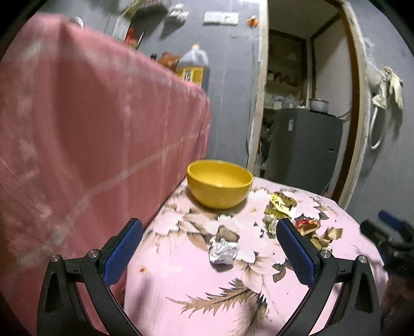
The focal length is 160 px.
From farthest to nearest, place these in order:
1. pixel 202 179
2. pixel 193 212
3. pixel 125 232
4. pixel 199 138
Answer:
1. pixel 199 138
2. pixel 202 179
3. pixel 193 212
4. pixel 125 232

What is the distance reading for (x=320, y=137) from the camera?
3.167 feet

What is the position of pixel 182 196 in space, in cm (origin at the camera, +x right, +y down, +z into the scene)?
(-5.0, 4.6, 31.7)

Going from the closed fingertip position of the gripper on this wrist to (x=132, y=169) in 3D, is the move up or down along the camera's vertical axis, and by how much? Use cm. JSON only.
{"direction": "up", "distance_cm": 4.0}

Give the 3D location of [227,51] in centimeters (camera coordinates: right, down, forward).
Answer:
(9.3, -57.6, 57.8)

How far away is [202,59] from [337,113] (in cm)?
129.4

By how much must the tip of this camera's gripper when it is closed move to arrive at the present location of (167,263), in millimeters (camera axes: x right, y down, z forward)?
(-48, 72, 32)

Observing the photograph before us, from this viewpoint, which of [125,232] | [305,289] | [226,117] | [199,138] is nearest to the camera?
[125,232]

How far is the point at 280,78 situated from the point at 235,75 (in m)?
1.491

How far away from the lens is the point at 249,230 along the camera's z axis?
0.260 metres

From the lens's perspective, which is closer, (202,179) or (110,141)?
(110,141)

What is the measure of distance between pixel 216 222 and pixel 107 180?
193 mm

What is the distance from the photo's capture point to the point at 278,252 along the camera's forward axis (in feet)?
0.674

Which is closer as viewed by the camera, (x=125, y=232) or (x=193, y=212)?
(x=125, y=232)

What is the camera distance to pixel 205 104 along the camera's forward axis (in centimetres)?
44.5

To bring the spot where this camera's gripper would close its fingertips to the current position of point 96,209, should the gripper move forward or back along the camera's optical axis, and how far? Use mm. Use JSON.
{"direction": "back", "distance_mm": 21}

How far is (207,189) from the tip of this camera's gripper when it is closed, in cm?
14.2

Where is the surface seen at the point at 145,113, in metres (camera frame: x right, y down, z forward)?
(-0.069, -0.068, 0.158)

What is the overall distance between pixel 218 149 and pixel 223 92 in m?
0.274

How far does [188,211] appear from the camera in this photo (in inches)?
10.64

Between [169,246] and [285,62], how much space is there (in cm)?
228.4

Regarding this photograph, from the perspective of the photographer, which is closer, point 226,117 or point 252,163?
point 226,117

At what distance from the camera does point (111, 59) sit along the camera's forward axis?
0.261 feet

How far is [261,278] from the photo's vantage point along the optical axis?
0.154 metres

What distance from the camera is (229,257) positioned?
0.171m

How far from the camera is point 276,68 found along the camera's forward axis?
1.567 metres

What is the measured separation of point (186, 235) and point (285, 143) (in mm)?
1192
